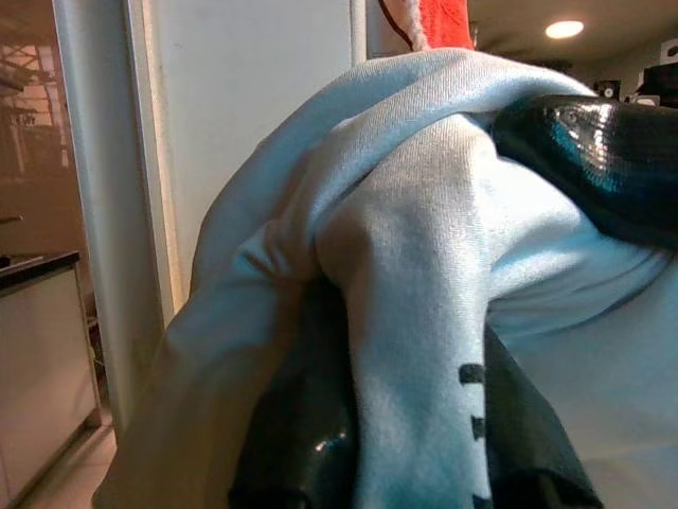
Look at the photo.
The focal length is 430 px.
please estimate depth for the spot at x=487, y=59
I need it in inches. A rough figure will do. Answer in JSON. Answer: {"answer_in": 3}
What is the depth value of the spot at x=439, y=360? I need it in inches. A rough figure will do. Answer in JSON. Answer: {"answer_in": 2}
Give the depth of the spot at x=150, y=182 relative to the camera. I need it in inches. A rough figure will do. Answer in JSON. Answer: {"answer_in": 11}
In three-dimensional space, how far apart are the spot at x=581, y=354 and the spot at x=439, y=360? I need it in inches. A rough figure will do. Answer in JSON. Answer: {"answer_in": 2}
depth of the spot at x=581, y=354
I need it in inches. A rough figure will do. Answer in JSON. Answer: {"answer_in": 4}
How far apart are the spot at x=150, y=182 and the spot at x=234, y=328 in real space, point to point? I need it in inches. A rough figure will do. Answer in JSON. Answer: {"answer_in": 8}
